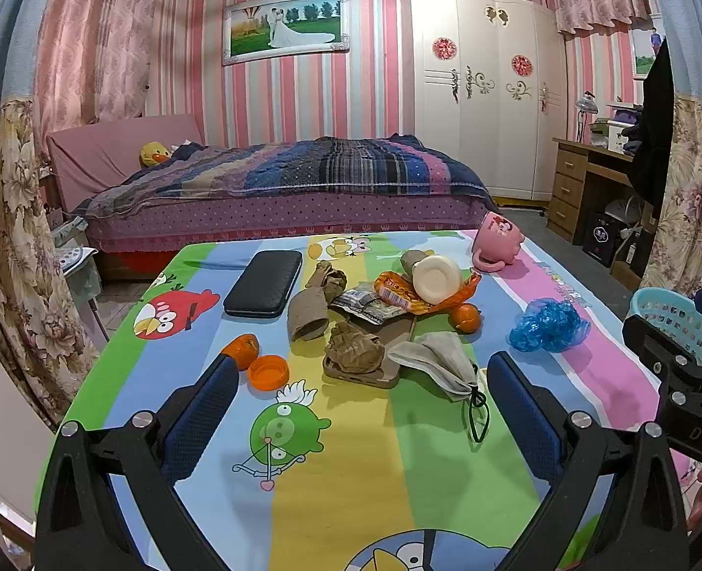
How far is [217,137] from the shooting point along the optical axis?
9.092ft

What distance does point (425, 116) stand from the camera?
2.168 meters

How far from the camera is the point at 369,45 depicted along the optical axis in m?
2.314

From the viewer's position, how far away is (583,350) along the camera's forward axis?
0.273 m

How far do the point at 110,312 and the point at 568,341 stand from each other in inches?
68.42

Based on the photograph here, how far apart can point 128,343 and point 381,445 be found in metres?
0.331

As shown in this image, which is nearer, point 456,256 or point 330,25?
point 456,256

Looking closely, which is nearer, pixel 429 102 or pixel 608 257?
pixel 608 257

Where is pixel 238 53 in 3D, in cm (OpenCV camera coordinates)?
(-119.9, -237.6, 229.8)

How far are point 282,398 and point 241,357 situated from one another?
0.189 feet

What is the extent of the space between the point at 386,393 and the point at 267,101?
3.197 meters

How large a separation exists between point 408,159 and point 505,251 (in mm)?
902

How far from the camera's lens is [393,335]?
32.4cm

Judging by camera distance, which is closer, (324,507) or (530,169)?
(324,507)

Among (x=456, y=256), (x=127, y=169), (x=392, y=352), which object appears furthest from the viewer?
(x=127, y=169)

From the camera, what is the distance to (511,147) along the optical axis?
2248 millimetres

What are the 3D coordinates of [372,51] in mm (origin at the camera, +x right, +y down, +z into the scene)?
(197, -2310, 2347)

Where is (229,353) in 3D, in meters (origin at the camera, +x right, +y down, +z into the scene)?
(-0.117, 0.066, 0.272)

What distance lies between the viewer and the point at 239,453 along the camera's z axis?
0.206 meters

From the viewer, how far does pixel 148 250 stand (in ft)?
4.102

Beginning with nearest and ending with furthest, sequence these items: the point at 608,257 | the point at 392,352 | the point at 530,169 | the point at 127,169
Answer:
the point at 392,352, the point at 608,257, the point at 127,169, the point at 530,169

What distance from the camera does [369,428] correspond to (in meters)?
0.230

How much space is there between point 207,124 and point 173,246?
2.244m
